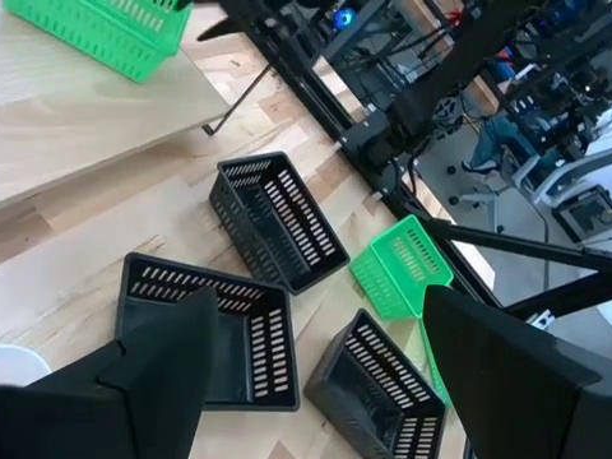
In this image, the depth of the spot at (541,395) is roughly 0.066 m.
In this image, the depth of the spot at (443,110) is roughly 0.609 m.
In this image, the depth of the spot at (28,66) is roughly 0.333 m.
In this image, the depth of the spot at (559,346) is roughly 0.072 m.
In this image, the depth of the spot at (263,283) is roughly 0.383 m.
In this image, the depth of the spot at (585,129) is roughly 1.803 m.
The distance from the camera to the spot at (247,318) is 0.410 m.
